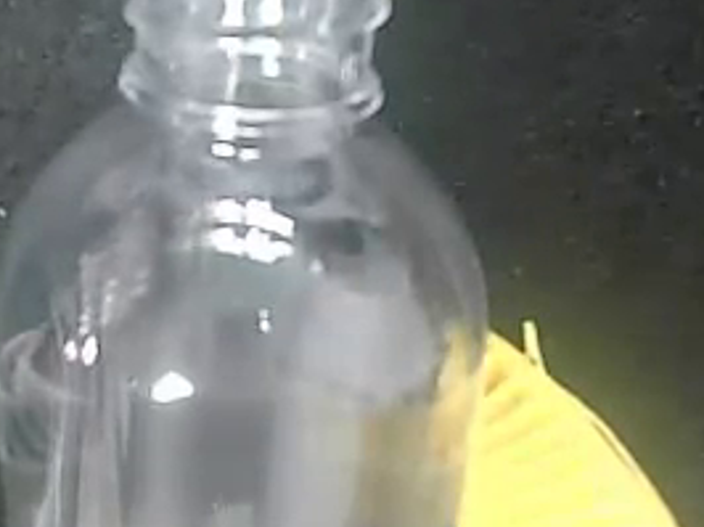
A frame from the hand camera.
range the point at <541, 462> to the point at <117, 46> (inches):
2.5
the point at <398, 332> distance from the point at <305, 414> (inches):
0.4
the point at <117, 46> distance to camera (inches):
5.1
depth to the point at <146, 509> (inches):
4.0
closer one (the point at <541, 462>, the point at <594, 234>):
point at <541, 462>
